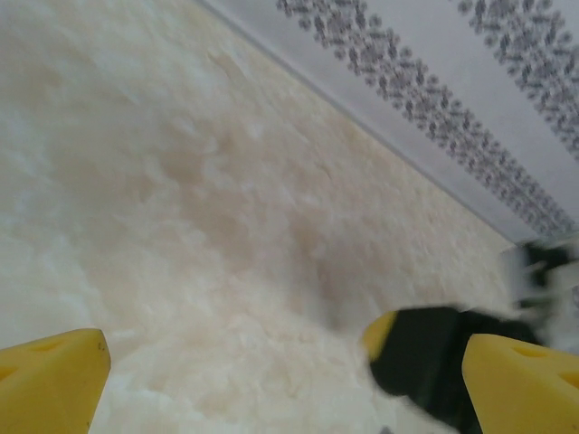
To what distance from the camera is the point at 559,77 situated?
455mm

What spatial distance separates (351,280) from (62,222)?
0.267 meters

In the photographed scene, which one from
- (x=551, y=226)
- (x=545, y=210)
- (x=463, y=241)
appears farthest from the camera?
(x=551, y=226)

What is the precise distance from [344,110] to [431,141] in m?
0.171

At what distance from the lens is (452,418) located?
17.8 centimetres

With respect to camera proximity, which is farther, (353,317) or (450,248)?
(450,248)

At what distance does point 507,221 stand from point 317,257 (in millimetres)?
578

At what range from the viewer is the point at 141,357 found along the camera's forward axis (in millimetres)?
221

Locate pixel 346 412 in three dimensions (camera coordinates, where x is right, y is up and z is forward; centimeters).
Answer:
(5.5, -16.8, 30.7)

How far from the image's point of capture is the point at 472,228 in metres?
0.637

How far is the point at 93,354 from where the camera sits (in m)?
0.091

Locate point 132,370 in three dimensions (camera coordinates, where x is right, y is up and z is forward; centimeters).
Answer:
(-9.2, -9.2, 21.5)

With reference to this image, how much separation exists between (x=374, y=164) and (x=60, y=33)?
37.7 cm

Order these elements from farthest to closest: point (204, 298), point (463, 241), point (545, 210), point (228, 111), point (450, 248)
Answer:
point (545, 210)
point (463, 241)
point (450, 248)
point (228, 111)
point (204, 298)

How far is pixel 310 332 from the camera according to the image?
31.4 centimetres

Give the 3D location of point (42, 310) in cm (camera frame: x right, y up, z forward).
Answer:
(-13.5, -5.1, 19.7)

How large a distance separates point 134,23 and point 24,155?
0.542 ft

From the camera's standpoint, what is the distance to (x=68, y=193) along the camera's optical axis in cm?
22.8

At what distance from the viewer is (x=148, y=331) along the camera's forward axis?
0.229 metres

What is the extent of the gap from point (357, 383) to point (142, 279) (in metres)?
0.217

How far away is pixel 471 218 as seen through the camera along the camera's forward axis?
649mm

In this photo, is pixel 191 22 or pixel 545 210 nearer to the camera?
pixel 191 22

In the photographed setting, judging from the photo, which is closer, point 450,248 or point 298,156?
point 298,156
